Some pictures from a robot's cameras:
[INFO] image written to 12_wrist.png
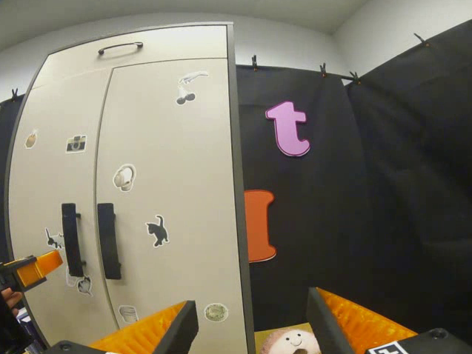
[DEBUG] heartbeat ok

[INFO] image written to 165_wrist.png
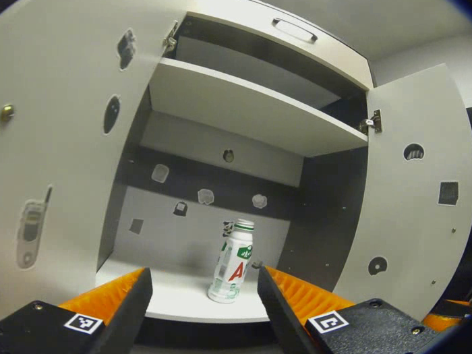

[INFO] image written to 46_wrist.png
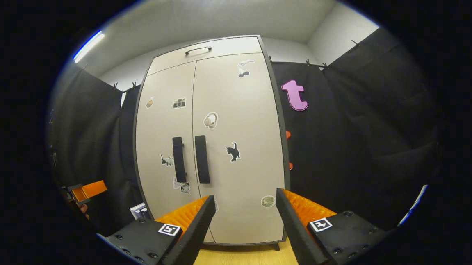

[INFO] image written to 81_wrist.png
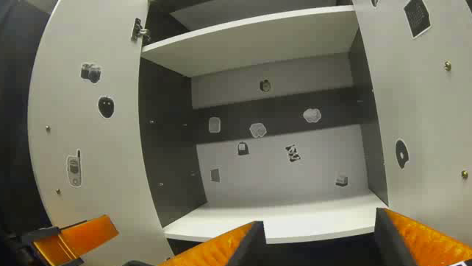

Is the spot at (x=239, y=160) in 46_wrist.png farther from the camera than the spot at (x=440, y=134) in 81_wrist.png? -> Yep
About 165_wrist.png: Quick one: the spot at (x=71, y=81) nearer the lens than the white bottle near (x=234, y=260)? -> Yep
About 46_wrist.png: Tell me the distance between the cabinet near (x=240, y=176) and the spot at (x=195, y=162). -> 14.4 cm
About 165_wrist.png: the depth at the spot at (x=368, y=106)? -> 43.3 cm
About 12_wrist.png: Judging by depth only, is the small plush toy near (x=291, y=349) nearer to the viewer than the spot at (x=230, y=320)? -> Nope
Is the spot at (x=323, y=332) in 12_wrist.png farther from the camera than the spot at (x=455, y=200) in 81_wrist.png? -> Nope
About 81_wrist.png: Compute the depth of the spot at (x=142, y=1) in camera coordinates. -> 51.0 cm
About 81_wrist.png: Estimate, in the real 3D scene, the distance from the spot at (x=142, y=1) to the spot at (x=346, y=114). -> 73.7 cm
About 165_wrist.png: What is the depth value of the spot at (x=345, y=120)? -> 51.6 cm
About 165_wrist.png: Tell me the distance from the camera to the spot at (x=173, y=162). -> 55.8 cm
